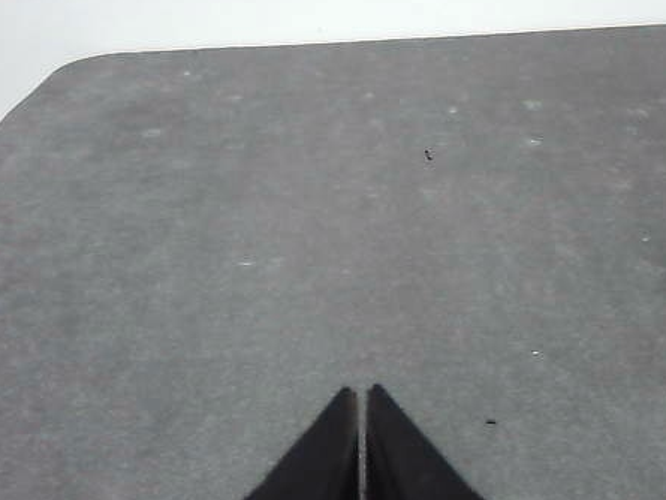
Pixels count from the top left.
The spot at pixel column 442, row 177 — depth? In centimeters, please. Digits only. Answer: 44.4
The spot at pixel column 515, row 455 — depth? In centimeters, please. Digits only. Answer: 25.5
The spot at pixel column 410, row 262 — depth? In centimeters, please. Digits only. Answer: 36.4
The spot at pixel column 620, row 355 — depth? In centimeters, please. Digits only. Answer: 29.4
